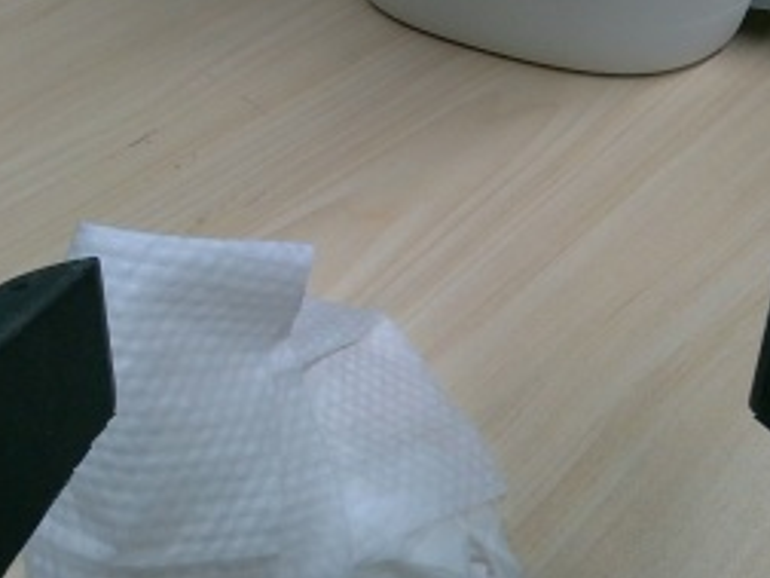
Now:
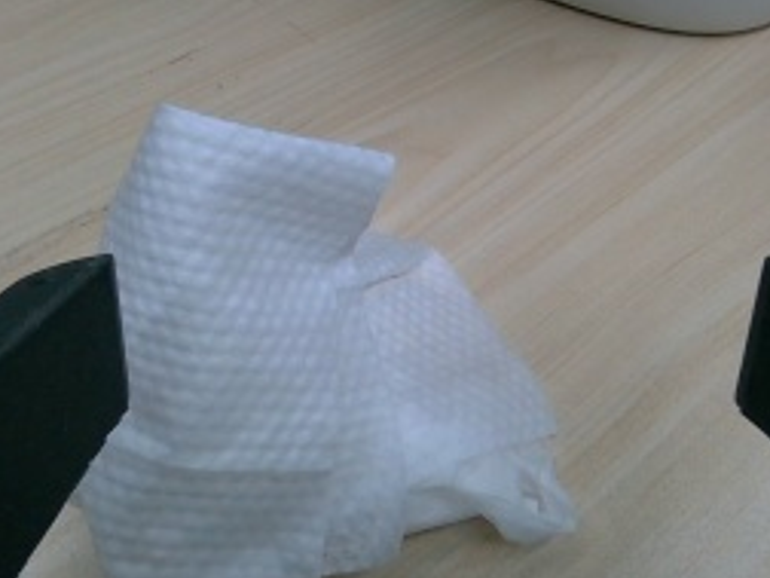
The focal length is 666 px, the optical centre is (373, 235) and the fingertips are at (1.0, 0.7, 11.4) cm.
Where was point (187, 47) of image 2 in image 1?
[146, 129]
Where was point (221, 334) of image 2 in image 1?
[156, 434]
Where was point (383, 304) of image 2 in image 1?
[332, 377]
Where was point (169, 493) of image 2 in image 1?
out of view
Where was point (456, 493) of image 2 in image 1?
[404, 566]
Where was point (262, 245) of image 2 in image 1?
[192, 343]
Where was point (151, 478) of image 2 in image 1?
out of view
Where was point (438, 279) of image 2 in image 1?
[387, 346]
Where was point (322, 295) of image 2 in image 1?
[258, 382]
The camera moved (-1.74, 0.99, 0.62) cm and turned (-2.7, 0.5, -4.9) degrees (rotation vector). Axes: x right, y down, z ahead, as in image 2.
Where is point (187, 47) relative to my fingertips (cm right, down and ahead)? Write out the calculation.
Match in image 1: (146, 129)
Lens distortion: small
Corrected for the turn = (146, 129) rotated by (2.7, -0.5, 4.9) degrees = (149, 77)
Parallax in x = 149 - 187 = -38 px
Pixels from centre = 149 - 373 = -224 px
Depth = (focal length * move right - pixels from centre * move ahead) / parallax = (666 * (-1.74) - (-224) * 0.62) / (-38) = (-1158.84 - (-138.88)) / (-38) = -1019.96 / (-38) = 26.8 cm
Right of the camera = (x - centre x) * depth / focal length = (187 - 373) * 26.8 / 666 = -7.5 cm
Down from the camera = (y - centre y) * depth / focal length = (47 - 235) * 26.8 / 666 = -7.6 cm
Offset = (right, down, depth) - fingertips = (-7.5, -7.6, 26.8) - (1.0, 0.7, 11.4) = (-8.5, -8.3, 15.4) cm
Between the fingers? no
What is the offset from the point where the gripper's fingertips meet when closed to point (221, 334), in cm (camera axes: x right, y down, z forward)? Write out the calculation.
Match in image 1: (156, 434)
Lens distortion: small
Corrected for the turn = (156, 434) rotated by (2.7, -0.5, 4.9) degrees = (137, 382)
Parallax in x = 137 - 221 = -84 px
Pixels from centre = 137 - 373 = -236 px
Depth = (focal length * move right - pixels from centre * move ahead) / parallax = (666 * (-1.74) - (-236) * 0.62) / (-84) = (-1158.84 - (-146.32)) / (-84) = -1012.52 / (-84) = 12.1 cm
Right of the camera = (x - centre x) * depth / focal length = (221 - 373) * 12.1 / 666 = -2.8 cm
Down from the camera = (y - centre y) * depth / focal length = (334 - 235) * 12.1 / 666 = 1.8 cm
Offset = (right, down, depth) - fingertips = (-2.8, 1.8, 12.1) - (1.0, 0.7, 11.4) = (-3.8, 1.1, 0.7) cm
Between the fingers? maybe
